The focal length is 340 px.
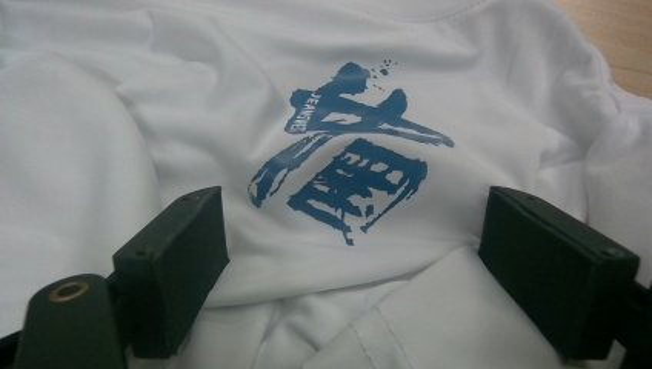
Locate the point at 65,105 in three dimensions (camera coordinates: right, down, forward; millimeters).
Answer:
(-98, -30, 125)

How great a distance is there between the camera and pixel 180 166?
0.377 feet

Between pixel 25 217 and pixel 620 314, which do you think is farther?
pixel 25 217

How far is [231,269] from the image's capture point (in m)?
0.092

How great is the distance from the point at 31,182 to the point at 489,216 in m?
0.138

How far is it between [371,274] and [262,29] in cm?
12.3

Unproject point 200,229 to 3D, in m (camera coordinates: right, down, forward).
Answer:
(-0.029, 0.011, 0.079)

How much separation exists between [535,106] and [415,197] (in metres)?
0.065

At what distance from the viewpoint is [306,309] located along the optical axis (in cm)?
8.6

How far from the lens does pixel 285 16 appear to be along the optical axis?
0.160 metres

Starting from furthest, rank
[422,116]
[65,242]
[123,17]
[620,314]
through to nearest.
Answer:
[123,17]
[422,116]
[65,242]
[620,314]

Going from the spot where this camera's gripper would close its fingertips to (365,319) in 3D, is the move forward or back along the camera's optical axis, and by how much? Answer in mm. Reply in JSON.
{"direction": "back", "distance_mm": 30}

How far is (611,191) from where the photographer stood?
9.3cm

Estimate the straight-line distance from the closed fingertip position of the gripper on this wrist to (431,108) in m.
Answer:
0.048

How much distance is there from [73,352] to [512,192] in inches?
3.74

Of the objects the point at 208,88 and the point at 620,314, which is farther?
the point at 208,88

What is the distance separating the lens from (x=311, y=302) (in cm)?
8.7

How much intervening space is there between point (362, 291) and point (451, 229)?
31 millimetres

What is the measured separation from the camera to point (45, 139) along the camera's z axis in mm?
116

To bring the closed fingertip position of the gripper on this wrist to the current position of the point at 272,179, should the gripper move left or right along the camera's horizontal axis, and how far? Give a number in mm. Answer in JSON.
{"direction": "left", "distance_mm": 25}

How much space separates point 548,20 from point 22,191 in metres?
0.200

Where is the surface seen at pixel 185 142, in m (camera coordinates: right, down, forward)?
(-0.050, -0.015, 0.118)

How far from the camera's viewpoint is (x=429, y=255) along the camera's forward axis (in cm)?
9.2

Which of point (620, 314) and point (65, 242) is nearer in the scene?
point (620, 314)

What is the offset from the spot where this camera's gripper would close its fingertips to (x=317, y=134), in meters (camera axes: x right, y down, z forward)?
(-0.011, -0.024, 0.002)

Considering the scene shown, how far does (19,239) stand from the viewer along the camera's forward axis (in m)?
0.096

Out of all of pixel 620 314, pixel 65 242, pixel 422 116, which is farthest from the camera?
pixel 422 116
